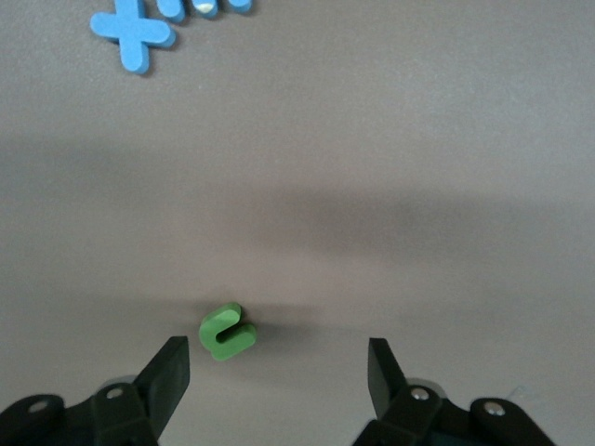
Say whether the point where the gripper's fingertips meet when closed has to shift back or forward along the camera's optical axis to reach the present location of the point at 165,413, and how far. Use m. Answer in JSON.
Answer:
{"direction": "back", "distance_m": 0.035}

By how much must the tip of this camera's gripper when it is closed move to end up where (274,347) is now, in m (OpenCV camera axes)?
(-0.003, 0.001, 0.026)

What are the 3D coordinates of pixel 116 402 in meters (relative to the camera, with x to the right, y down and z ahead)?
(-0.054, 0.051, 0.104)

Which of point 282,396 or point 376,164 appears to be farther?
point 282,396

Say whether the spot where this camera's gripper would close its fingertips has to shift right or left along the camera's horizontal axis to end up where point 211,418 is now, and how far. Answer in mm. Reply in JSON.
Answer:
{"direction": "left", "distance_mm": 39}

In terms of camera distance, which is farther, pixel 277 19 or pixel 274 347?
pixel 274 347

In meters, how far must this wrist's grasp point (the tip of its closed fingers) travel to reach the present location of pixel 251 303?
0.03

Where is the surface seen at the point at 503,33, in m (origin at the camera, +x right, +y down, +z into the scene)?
(0.091, -0.086, 0.160)

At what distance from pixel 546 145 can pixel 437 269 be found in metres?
0.08

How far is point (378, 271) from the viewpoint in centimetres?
18.4

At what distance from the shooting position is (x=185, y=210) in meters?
0.17

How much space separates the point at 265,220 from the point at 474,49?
12.3 cm

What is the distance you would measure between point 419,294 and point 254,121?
12.1 centimetres

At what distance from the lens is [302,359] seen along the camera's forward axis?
19.3 cm

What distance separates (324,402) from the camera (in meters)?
0.20

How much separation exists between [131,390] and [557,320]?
216 mm

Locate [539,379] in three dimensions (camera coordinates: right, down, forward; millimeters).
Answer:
(141, 90, 210)

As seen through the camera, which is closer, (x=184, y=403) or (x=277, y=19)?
(x=277, y=19)

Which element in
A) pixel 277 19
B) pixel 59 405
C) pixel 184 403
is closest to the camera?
pixel 59 405

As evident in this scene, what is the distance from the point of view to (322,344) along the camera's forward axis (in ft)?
0.63

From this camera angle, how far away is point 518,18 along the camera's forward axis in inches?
6.26

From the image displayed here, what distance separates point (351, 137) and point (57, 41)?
129mm

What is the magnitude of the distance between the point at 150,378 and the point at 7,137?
12.2 centimetres

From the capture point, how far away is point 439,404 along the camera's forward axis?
10.4cm

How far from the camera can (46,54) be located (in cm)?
14.7

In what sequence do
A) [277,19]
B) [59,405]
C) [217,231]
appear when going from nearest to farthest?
[59,405]
[277,19]
[217,231]

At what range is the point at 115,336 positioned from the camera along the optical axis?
18.1 cm
